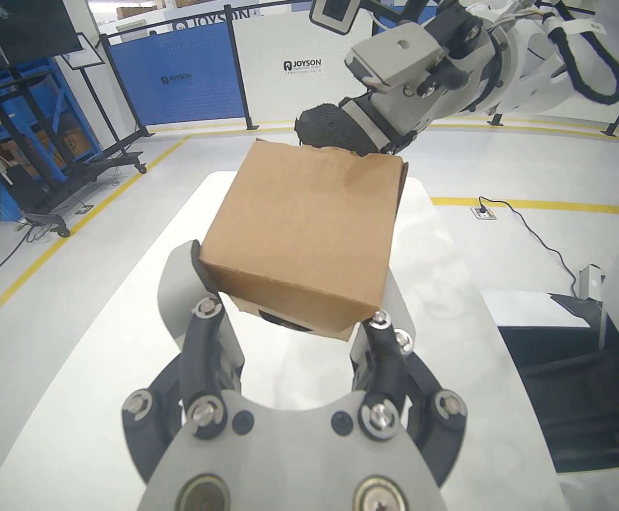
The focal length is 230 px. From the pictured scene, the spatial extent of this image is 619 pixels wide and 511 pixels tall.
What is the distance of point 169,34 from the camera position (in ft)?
7.520

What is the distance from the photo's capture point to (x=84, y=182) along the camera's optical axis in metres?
1.950

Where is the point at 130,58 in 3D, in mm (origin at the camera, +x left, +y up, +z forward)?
(1933, 2359, 2488)

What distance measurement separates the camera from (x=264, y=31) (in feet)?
7.250

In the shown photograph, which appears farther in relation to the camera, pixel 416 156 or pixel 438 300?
pixel 416 156

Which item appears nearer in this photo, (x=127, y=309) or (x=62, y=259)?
(x=127, y=309)

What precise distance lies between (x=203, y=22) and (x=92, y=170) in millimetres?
1939

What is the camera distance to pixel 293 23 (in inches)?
84.16

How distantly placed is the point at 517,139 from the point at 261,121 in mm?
2804

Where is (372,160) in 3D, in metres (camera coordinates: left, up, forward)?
(-0.039, 0.051, 0.118)

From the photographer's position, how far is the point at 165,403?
0.233 ft

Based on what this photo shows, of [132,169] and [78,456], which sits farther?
[132,169]

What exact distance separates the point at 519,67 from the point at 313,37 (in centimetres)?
291.1

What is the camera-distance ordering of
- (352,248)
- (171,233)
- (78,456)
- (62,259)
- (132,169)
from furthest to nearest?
(132,169) > (62,259) > (171,233) > (78,456) > (352,248)

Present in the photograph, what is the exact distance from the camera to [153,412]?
0.215 feet

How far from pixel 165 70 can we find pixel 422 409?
3.721m

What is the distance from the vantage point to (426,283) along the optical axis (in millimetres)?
372

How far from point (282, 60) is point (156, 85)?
62.75 inches

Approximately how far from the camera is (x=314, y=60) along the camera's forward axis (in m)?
2.347

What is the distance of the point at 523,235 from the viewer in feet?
4.148

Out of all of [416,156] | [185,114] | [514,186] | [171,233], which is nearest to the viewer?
[171,233]

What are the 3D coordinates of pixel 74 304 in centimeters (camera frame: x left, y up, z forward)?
(116.4, -23.4, 114.9)

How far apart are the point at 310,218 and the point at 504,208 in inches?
75.85
